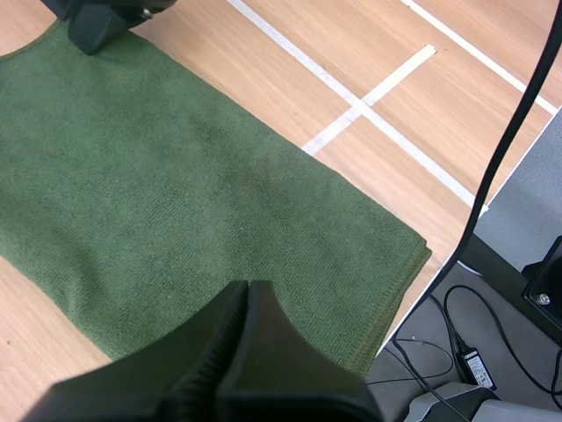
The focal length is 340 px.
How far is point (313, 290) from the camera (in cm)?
24.9
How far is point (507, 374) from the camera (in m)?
0.98
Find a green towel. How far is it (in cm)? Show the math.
Position in the image: (149, 195)
Opposite edges: (94, 342), (251, 116)
Apparent size = √((251 − 94)² + (342 − 116)²) = 275 px
Physical size ≈ 20.6 cm
Distance from the camera = focal length × physical size ÷ apparent size = 340 × 20.6 ÷ 275 = 25.5 cm
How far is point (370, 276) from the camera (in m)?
0.26
